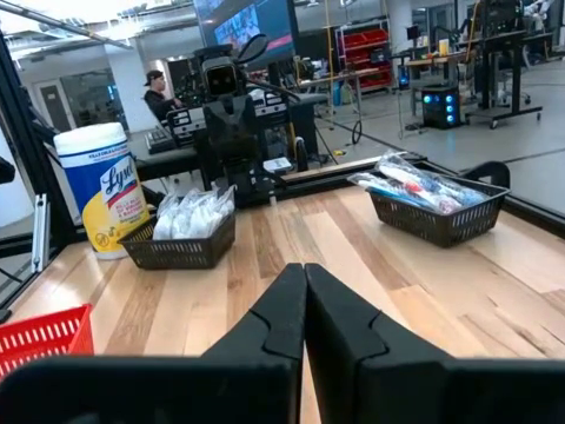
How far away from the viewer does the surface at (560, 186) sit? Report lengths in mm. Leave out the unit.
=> 2666
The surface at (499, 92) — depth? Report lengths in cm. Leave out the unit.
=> 469.4
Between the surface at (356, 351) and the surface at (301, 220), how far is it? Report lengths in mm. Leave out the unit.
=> 594
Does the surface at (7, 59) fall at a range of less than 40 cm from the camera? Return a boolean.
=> false
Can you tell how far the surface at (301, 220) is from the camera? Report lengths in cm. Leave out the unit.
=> 65.5
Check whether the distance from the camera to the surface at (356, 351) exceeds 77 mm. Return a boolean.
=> false
